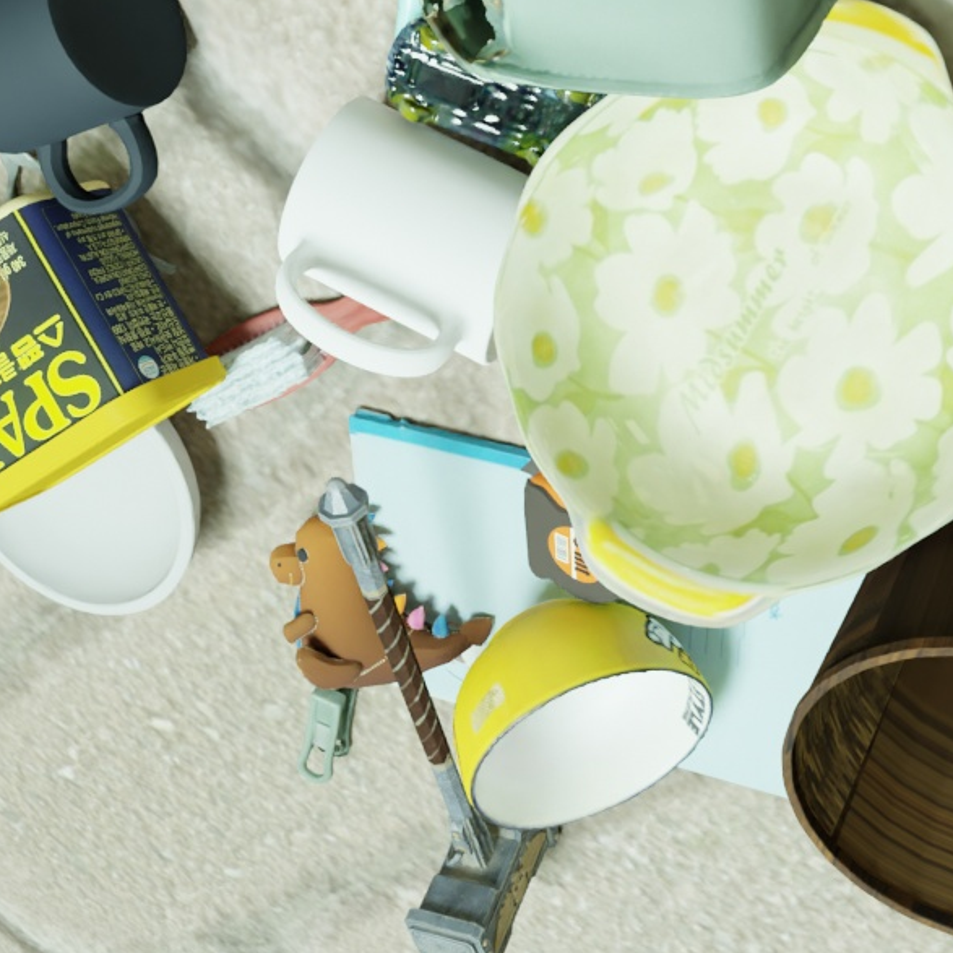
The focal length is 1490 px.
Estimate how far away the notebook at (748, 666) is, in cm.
71.4
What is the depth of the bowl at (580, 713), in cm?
67.9
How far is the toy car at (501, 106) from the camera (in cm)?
56.4
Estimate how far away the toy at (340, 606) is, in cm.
73.1
